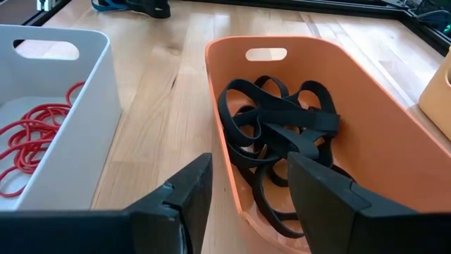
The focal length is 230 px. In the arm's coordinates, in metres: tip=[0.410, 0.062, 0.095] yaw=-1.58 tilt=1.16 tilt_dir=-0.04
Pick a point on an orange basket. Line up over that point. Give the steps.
Orange basket: pixel (389, 154)
Going straight down, the gripper lands at: (228, 239)
Error right in the picture ≈ 0.132 m
Error up in the picture ≈ 0.056 m
Picture right, in the arm's axes = (cos(yaw), sin(yaw)) = (cos(-1.58), sin(-1.58)) = (-0.009, -1.000)
Picture up, in the arm's axes = (-sin(yaw), cos(yaw)) = (1.000, -0.009)
Move = error right · picture right + error up · picture up = 0.132 · (-0.009, -1.000) + 0.056 · (1.000, -0.009) = (0.055, -0.133) m
New position = tip + move = (0.410, 0.062) + (0.055, -0.133) = (0.465, -0.071) m
Distance to move = √(0.055² + (-0.133)²) = 0.144 m
Already lined up (within 0.02 m)? 0.144 ≥ 0.02, so no
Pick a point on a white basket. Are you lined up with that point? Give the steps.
White basket: pixel (36, 80)
Going straight down, the gripper lands at: (228, 239)
Error right in the picture ≈ -0.205 m
Error up in the picture ≈ 0.140 m
Picture right, in the arm's axes = (cos(yaw), sin(yaw)) = (cos(-1.58), sin(-1.58)) = (-0.009, -1.000)
Picture up, in the arm's axes = (-sin(yaw), cos(yaw)) = (1.000, -0.009)
Move = error right · picture right + error up · picture up = -0.205 · (-0.009, -1.000) + 0.140 · (1.000, -0.009) = (0.142, 0.204) m
New position = tip + move = (0.410, 0.062) + (0.142, 0.204) = (0.552, 0.266) m
Distance to move = √(0.142² + 0.204²) = 0.249 m
Lined up (within 0.02 m)? 0.249 ≥ 0.02, so no
